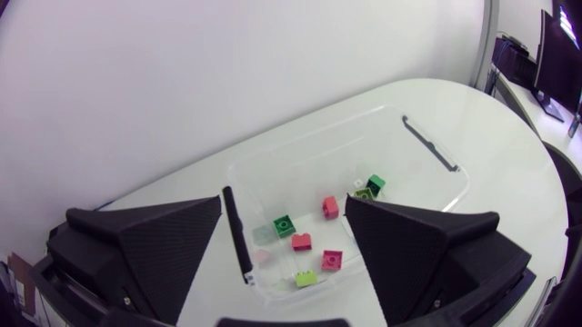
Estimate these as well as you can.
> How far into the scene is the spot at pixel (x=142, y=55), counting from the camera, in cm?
31.7 cm
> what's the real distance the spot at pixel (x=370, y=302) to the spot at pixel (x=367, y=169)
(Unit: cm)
24.2 cm
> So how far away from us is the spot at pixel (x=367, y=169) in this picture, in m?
0.359 m
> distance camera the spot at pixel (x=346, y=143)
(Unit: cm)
30.3 cm
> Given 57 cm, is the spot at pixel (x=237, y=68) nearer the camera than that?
Yes
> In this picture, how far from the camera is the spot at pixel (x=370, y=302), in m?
0.240 m
